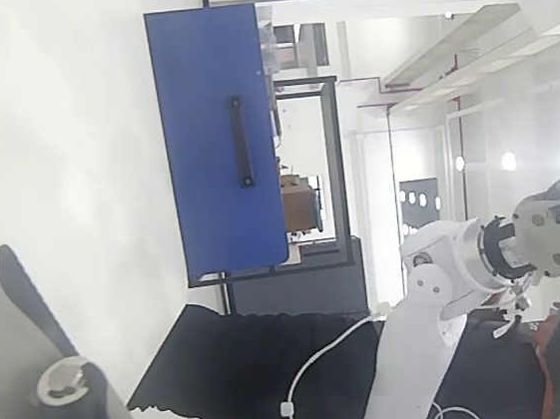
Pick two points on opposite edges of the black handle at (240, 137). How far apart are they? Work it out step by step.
True span ≈ 13.5 cm
Endpoints: (234, 96), (248, 187)
Apparent span = √((248 - 234)² + (187 - 96)²) = 92 px
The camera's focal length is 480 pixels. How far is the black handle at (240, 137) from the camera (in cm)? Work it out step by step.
Distance from the camera = focal length · true span / apparent span = 480 · 13.5 / 92 = 70.4 cm
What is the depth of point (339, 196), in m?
2.07
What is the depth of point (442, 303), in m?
0.51
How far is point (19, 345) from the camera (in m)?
0.08
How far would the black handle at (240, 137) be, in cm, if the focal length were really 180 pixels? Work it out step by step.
Distance from the camera = focal length · true span / apparent span = 180 · 13.5 / 92 = 26.4 cm
